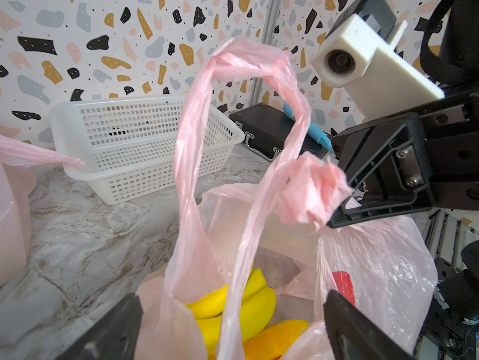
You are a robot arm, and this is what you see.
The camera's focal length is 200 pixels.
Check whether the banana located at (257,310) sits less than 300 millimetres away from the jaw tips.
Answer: Yes
